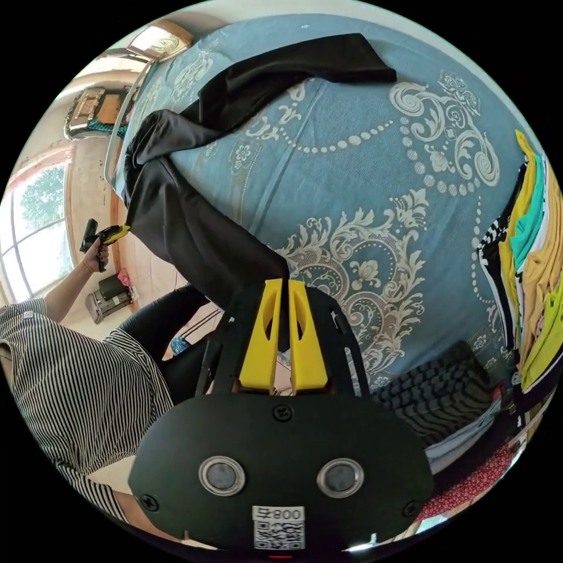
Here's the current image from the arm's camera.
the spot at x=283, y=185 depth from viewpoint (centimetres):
26.2
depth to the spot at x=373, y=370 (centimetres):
32.3
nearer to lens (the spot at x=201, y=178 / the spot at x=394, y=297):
spot at x=394, y=297
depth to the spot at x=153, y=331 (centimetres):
44.8
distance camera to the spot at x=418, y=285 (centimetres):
22.6
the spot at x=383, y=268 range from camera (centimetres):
24.4
